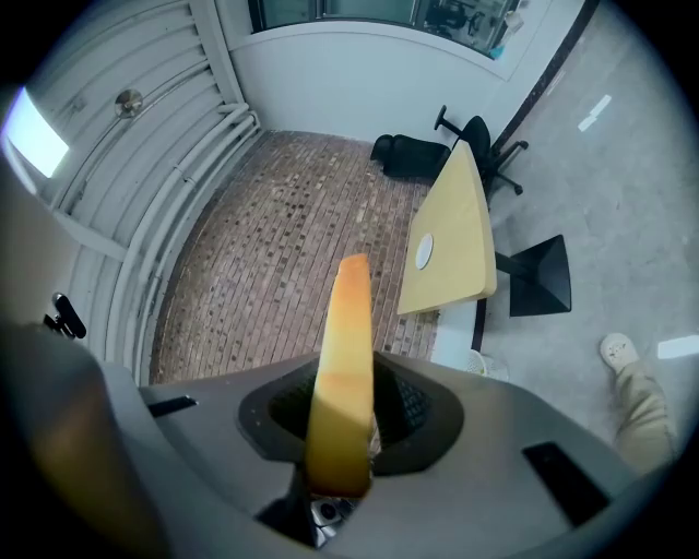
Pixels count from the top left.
Next: the plate near (425, 252) or the spot at (363, 376), which is closer to the camera? Answer in a sentence.
=> The spot at (363, 376) sits closer.
Next: the bread near (341, 359) or the spot at (437, 258), which is closer to the camera? Answer in a sentence.
=> The bread near (341, 359) sits closer.
Next: the spot at (405, 285) or the spot at (391, 145), which is closer to the camera? Answer in a sentence.
=> The spot at (405, 285) sits closer.
Next: the spot at (282, 162) or the spot at (264, 221), which is closer to the camera? Answer in a sentence.
=> The spot at (264, 221) sits closer.
